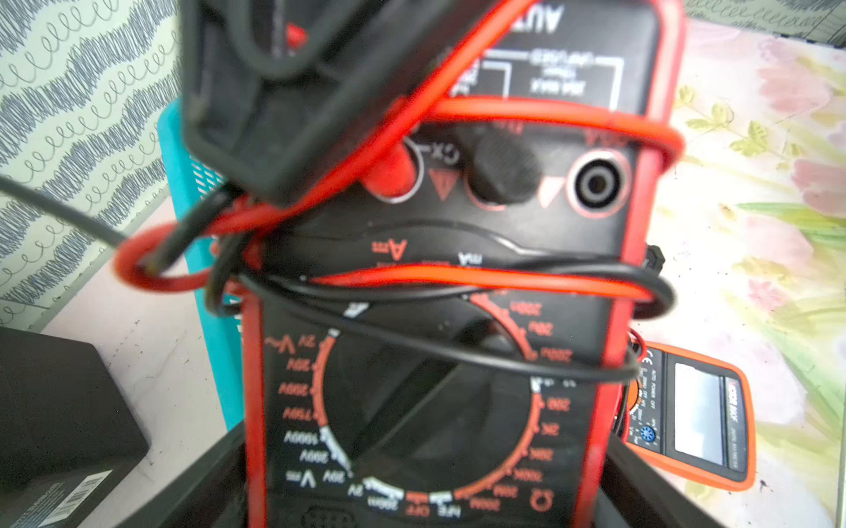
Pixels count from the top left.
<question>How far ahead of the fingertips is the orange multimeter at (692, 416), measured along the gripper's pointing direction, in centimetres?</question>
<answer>7.7 centimetres.</answer>
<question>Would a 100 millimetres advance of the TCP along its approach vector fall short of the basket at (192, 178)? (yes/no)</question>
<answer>Yes.</answer>
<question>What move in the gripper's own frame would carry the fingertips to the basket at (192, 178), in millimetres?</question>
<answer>206 millimetres left; 25 millimetres up; 211 millimetres forward.</answer>
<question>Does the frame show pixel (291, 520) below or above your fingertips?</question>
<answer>Below.</answer>
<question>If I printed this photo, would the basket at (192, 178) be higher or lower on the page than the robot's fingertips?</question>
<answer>Higher.</answer>
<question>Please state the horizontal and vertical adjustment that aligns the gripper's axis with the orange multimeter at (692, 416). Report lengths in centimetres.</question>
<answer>19.5 centimetres right; 10.2 centimetres down.</answer>
